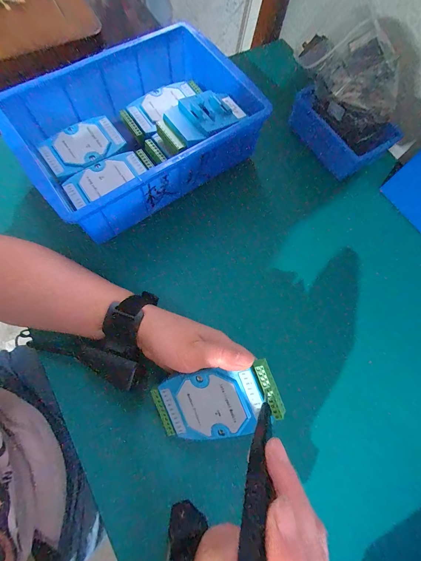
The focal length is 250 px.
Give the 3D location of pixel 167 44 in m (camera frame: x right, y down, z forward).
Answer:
(-0.065, -0.357, 0.375)

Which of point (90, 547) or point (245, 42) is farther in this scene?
point (245, 42)

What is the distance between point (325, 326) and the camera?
0.440m

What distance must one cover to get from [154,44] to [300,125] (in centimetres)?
24.5

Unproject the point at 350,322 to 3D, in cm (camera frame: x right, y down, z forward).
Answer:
(24.0, 7.2, 42.6)

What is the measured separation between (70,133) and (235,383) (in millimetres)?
375

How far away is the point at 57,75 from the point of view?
31.3cm

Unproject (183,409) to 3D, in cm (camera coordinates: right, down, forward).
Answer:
(-2.6, 12.7, 24.6)

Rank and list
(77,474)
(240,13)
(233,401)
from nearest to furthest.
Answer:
(233,401), (77,474), (240,13)

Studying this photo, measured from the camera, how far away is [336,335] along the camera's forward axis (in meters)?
0.432

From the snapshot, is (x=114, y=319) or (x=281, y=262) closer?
(x=114, y=319)

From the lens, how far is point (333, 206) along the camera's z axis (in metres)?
0.417

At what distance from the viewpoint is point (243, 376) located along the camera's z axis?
0.723ft

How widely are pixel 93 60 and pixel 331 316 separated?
51.8cm

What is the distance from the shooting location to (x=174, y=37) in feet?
1.217

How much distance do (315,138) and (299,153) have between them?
2.8 cm

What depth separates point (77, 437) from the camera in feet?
0.986

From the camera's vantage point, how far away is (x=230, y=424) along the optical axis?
23.0cm

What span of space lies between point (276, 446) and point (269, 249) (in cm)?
35.9

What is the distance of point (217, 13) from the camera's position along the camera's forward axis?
586mm

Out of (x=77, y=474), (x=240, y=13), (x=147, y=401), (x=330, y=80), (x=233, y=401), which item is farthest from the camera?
(x=240, y=13)

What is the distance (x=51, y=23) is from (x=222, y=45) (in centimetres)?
37.9

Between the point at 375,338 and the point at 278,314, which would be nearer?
the point at 375,338
